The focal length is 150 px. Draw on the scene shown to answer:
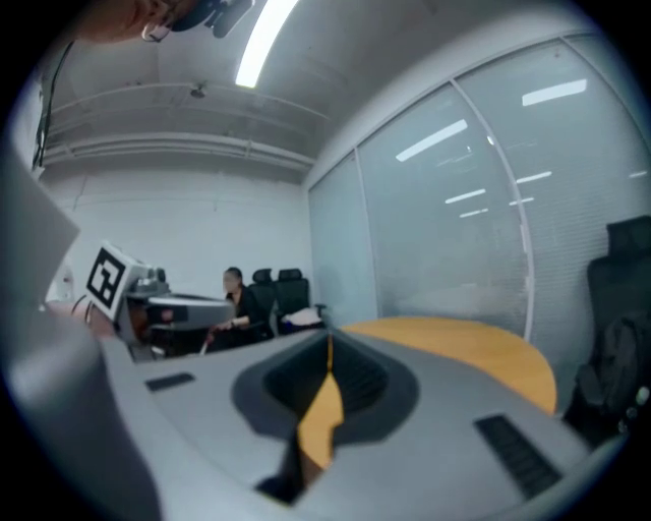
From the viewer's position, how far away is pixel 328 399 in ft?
1.05

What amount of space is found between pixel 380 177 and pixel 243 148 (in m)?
1.73

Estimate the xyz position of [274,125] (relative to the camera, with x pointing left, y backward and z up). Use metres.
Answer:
(0.887, -2.024, 2.205)

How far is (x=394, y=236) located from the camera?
1.12 m

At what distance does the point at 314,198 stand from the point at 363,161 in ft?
3.10

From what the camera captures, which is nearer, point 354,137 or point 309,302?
point 354,137

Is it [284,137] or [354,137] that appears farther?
[284,137]

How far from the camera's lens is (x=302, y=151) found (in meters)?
2.40

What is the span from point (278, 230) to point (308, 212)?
537mm

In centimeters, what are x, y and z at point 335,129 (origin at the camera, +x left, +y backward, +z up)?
(-10.3, -165.6, 166.1)

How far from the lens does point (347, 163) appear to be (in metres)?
1.52

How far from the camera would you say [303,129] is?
2017 millimetres

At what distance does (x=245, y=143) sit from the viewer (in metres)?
1.49

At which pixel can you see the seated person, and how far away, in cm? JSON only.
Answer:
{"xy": [236, 295], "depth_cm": 133.7}

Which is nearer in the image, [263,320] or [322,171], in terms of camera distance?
[263,320]

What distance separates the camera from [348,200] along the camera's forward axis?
1.54 meters

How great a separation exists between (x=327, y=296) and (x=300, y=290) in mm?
393

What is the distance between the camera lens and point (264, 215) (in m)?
2.07
